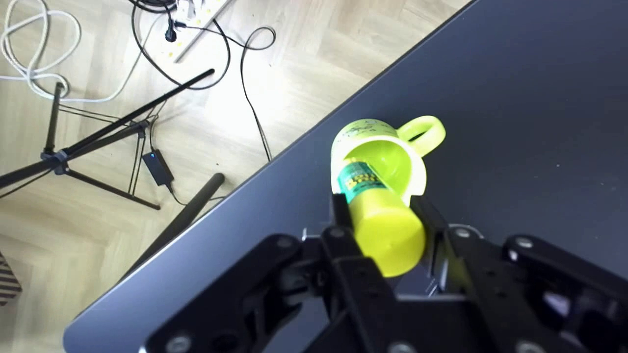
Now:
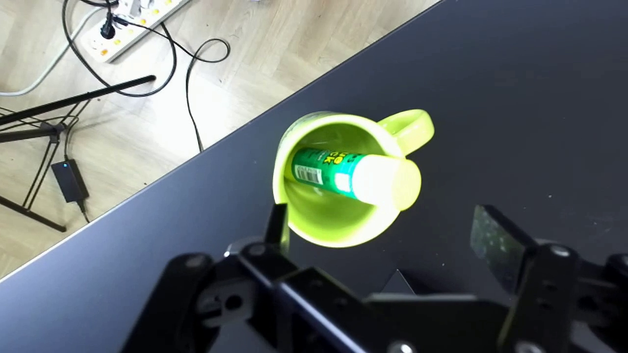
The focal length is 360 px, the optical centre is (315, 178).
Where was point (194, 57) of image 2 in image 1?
[245, 47]
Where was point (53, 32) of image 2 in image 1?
[127, 42]
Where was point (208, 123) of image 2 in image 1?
[265, 105]
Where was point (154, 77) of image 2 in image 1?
[213, 70]
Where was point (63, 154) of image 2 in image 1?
[149, 146]
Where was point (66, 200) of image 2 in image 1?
[157, 184]
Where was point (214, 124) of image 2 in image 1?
[270, 105]
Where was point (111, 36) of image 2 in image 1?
[173, 39]
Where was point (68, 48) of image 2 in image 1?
[141, 54]
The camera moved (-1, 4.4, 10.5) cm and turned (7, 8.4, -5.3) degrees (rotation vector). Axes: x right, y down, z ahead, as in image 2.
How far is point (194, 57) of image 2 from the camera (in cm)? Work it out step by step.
Same point in image 1: (245, 47)
Lens distortion: small
With the camera's turn undone = (245, 47) rotated by (-7, -8.4, 5.3) degrees = (203, 83)
Disparity in y = 83 − 57 = 26 px
Pixels from centre = 83 − 178 = -95 px
Depth = (focal length × move down − pixels from centre × move ahead) / disparity = (360 × 4.4 − (-95) × 10.5) / 26 = (1584 − (-997.5)) / 26 = 2581.5 / 26 = 99.3 cm
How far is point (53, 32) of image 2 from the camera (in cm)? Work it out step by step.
Same point in image 1: (127, 42)
Lens distortion: small
With the camera's turn undone = (127, 42) rotated by (-7, -8.4, 5.3) degrees = (76, 61)
Disparity in y = 61 − 32 = 29 px
Pixels from centre = 61 − 178 = -117 px
Depth = (focal length × move down − pixels from centre × move ahead) / disparity = (360 × 4.4 − (-117) × 10.5) / 29 = (1584 − (-1228.5)) / 29 = 2812.5 / 29 = 97.0 cm
